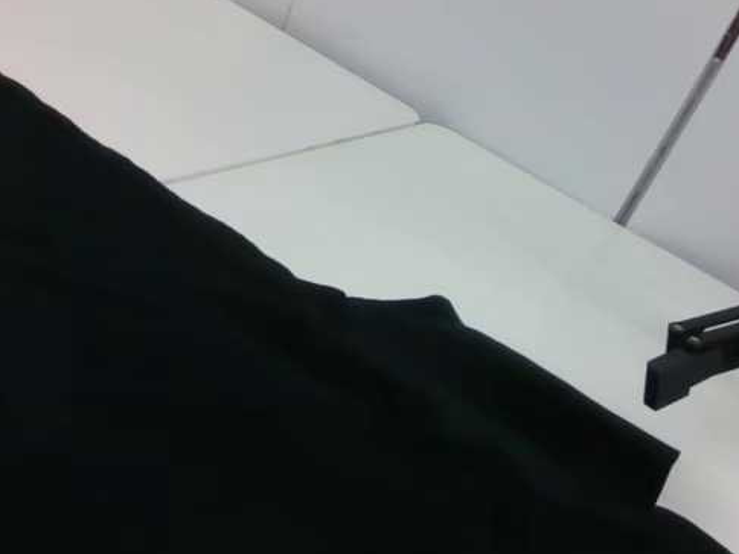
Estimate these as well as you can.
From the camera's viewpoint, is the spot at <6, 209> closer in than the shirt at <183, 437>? No
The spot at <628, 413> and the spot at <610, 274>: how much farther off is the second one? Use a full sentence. Along the optical axis, the spot at <610, 274> is offset behind the spot at <628, 413> by 182 millimetres.
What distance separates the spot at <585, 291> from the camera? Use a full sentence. Judging by eye, the spot at <585, 291> is 663 millimetres from the camera.
